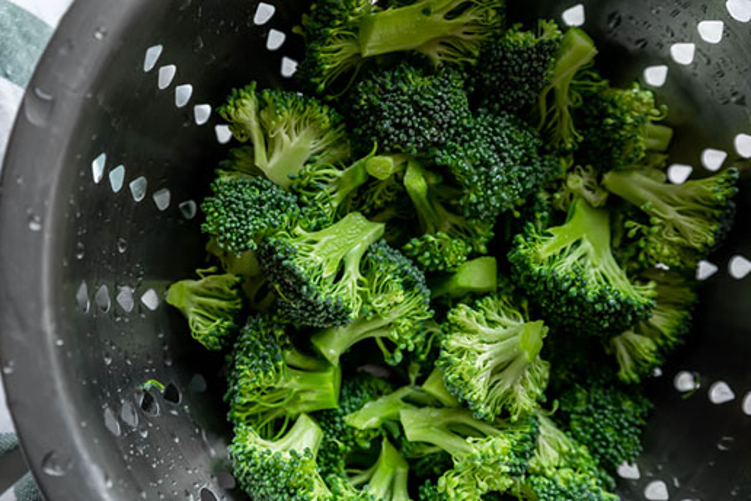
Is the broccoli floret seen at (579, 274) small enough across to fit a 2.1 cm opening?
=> No
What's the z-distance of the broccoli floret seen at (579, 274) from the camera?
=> 40.6 cm
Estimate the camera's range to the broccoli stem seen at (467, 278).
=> 41.3 cm
